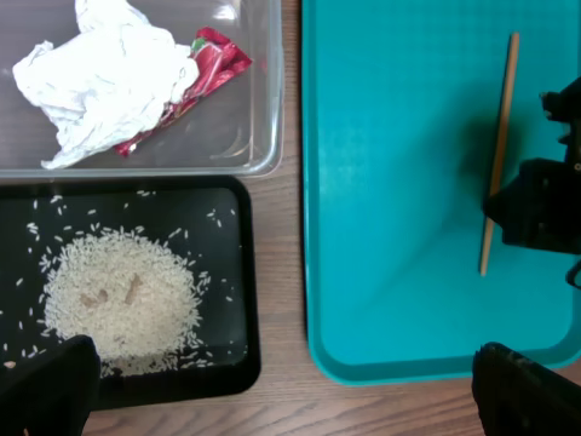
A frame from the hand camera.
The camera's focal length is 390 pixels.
Query: Tell me whether the teal tray near (407, 242) or the chopstick near (501, 131) is closer to the end effector's fingertips.
Result: teal tray
Query: How far ahead along the tool axis is the crumpled napkin near (104, 73) from the TCP in inches? Just the number.
Result: 9.9
Query: how far left or right do the fingers have to go to be in line with the crumpled napkin near (104, 73)
Report lengths in inches. Just the number. Use signs: + is right.
Result: -5.6
Query: In the camera on the hand, the crumpled napkin near (104, 73) is how much up or down from the gripper center line in inches? Just the number. Positive means down.
Result: -1.6
